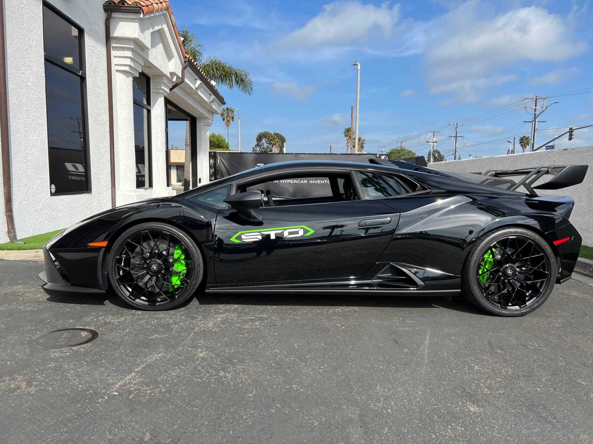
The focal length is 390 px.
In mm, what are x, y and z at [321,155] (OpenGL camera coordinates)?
(763, 2042, -11961)

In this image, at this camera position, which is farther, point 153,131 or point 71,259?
point 153,131

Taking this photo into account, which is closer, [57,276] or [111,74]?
[57,276]

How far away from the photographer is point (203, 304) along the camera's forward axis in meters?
3.31

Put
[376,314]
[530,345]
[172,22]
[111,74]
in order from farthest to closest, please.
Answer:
[172,22] → [111,74] → [376,314] → [530,345]

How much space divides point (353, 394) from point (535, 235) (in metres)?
2.13

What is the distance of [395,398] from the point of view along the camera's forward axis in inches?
78.7

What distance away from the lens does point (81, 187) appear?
769 centimetres

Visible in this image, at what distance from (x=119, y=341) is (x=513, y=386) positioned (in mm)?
2394

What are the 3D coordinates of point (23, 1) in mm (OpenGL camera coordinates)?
(-4152, 3350, -5918)

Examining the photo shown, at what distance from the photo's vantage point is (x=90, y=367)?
2.23 meters

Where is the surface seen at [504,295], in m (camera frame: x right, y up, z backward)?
(1.70, -0.60, -3.19)

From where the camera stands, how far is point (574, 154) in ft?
23.3

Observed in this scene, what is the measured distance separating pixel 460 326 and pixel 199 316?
1993 mm

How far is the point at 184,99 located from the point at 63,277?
11.7 m

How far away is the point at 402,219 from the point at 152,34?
30.4 feet

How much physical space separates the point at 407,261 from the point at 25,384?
2583 millimetres

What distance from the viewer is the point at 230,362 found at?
91.9 inches

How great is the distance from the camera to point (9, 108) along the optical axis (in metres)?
5.75

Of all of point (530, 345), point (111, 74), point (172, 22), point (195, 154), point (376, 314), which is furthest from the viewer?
point (195, 154)

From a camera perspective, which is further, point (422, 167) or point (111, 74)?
point (111, 74)

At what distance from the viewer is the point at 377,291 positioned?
3.09 metres

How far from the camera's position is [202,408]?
1.88m
